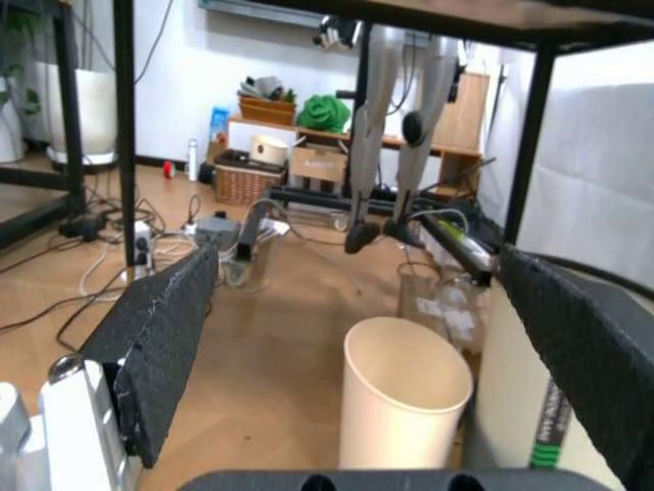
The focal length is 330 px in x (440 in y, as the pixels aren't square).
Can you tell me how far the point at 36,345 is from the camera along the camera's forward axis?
90.8 centimetres

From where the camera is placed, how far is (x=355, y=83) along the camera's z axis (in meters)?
2.556

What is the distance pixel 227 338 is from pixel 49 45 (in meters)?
2.354

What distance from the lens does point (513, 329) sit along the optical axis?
17.87 inches

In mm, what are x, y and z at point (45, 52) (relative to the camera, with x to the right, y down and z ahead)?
(-1942, -1011, 2259)

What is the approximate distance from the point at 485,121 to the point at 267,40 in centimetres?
165.9

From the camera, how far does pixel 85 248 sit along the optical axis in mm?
1394

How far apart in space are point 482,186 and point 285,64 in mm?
1610

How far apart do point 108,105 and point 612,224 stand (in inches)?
115.84

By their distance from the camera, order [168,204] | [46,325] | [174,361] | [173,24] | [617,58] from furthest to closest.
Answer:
[173,24] → [168,204] → [617,58] → [46,325] → [174,361]

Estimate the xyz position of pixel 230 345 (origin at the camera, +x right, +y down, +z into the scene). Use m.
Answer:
(-0.298, 0.224, 1.025)

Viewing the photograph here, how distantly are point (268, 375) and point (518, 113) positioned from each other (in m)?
1.946

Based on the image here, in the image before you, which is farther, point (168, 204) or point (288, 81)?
point (288, 81)

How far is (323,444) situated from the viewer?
0.783 metres

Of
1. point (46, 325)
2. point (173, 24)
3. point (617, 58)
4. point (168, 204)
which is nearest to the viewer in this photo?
point (46, 325)

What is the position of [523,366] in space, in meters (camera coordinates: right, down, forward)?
(0.264, 0.119, 0.443)

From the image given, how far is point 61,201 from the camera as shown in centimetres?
154.7

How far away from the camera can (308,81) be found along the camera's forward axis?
2544 millimetres

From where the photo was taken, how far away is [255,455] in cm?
73.2

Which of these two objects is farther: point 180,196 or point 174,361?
point 180,196

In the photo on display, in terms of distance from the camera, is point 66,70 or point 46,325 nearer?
point 46,325

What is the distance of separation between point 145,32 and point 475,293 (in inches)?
102.80

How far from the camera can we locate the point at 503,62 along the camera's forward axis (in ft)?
7.309
